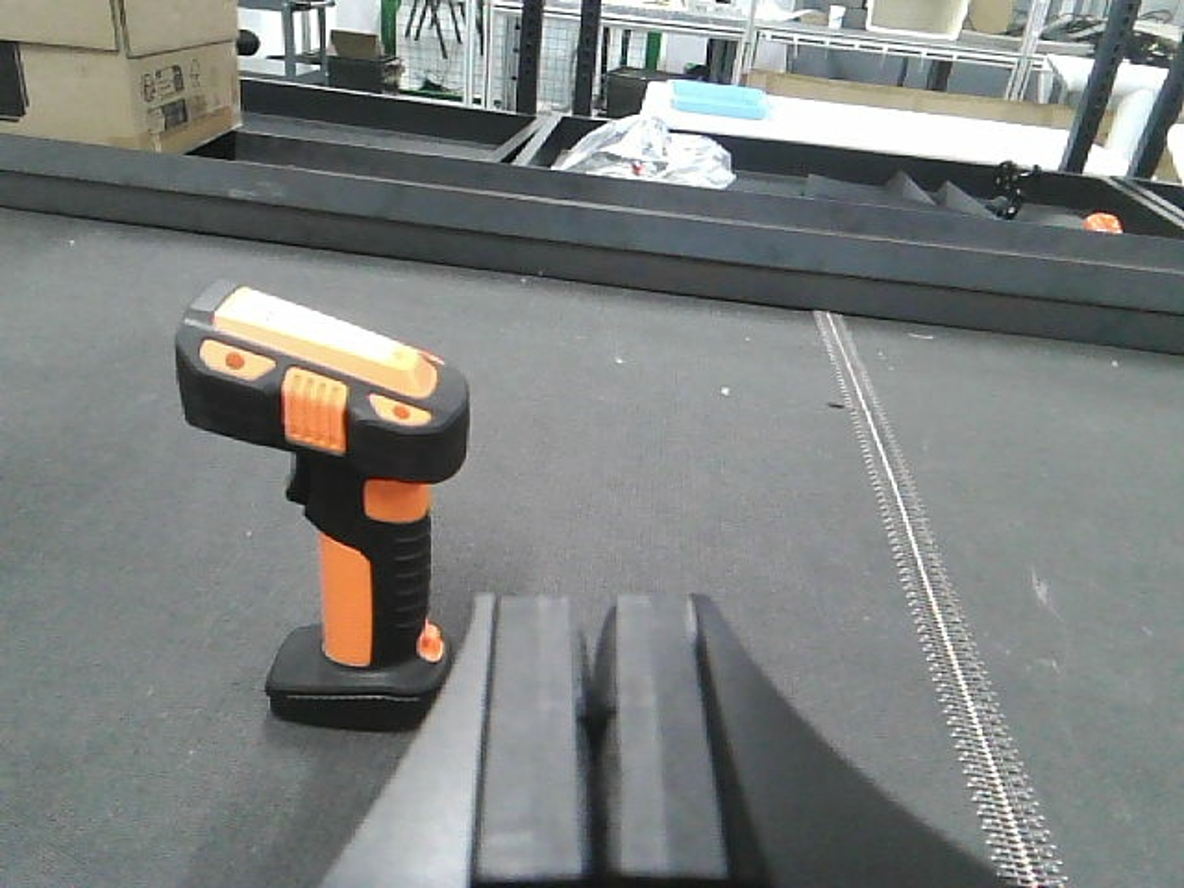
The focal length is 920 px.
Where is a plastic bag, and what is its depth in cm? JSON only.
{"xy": [635, 147], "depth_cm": 160.1}
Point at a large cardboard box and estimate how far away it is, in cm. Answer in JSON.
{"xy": [108, 73], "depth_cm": 90.2}
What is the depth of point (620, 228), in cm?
89.2
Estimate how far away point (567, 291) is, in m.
0.89
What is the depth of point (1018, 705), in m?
0.45
